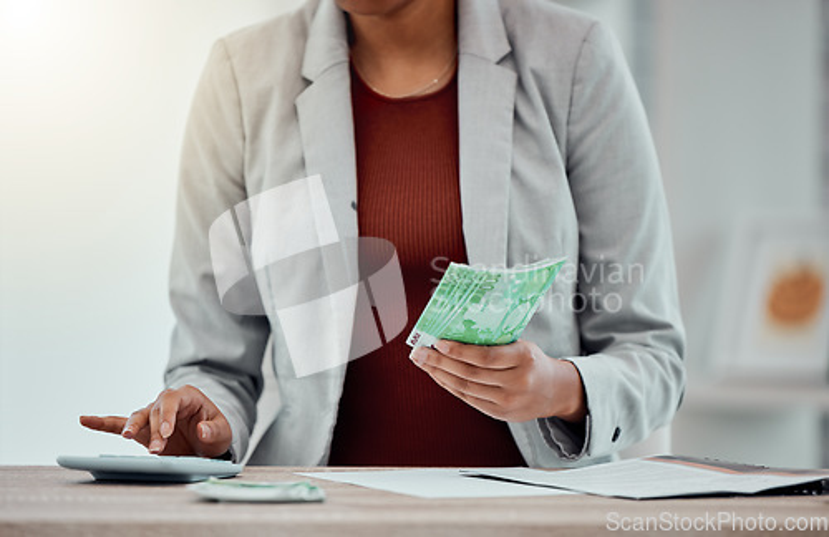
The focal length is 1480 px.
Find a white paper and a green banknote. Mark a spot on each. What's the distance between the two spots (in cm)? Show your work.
White paper: pixel (433, 484), depth ≈ 120.7 cm
Green banknote: pixel (483, 304), depth ≈ 122.1 cm
Difference across the image ≈ 15.3 cm
Depth difference = 122.1 - 120.7 = 1.4 cm
Straight-line distance = √(difference across the image² + depth difference²) = √(15.3² + 1.4²) = 15.4 cm
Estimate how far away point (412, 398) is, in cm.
163.5
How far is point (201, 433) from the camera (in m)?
1.44
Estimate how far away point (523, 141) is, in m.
1.67
